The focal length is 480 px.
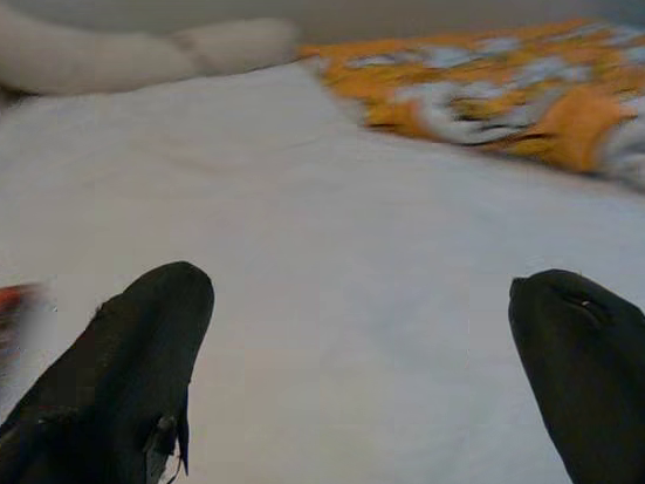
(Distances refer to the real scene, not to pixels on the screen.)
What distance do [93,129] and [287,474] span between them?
0.79 m

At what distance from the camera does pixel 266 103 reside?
920mm

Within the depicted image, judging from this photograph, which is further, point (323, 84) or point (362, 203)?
point (323, 84)

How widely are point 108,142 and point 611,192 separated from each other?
75.8cm

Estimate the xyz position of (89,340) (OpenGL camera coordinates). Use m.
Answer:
(-0.034, -0.014, -0.070)

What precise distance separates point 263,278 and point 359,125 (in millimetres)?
412

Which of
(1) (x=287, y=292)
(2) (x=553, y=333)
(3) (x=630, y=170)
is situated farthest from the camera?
(3) (x=630, y=170)

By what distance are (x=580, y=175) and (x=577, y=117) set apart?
0.07m

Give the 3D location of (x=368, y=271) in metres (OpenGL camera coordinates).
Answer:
(0.043, -0.028, -0.453)

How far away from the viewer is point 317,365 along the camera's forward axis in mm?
361

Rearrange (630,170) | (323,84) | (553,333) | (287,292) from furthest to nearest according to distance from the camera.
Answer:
(323,84) → (630,170) → (287,292) → (553,333)

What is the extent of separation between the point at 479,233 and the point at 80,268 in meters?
0.41

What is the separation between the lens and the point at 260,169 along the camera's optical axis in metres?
0.67

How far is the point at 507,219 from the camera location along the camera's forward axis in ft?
1.67

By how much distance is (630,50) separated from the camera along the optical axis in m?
1.00

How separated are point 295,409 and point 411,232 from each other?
244mm

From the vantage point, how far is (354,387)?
34.2 centimetres

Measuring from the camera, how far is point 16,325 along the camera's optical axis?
1.299 feet

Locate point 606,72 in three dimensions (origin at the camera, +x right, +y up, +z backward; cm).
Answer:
(52.3, 31.2, -88.5)

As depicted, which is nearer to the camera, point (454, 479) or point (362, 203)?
point (454, 479)

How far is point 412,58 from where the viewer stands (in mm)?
1085

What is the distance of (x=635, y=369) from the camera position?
2.59 inches

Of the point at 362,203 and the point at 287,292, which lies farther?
the point at 362,203
